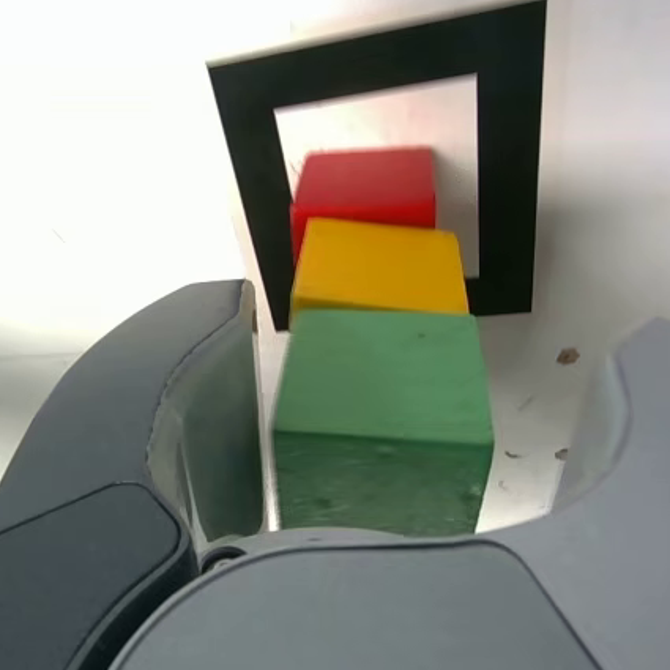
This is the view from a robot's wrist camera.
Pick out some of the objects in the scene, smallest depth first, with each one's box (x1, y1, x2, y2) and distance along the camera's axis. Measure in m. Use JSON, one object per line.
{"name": "yellow block", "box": [292, 218, 468, 320], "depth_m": 0.153}
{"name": "red block", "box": [290, 147, 435, 262], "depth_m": 0.175}

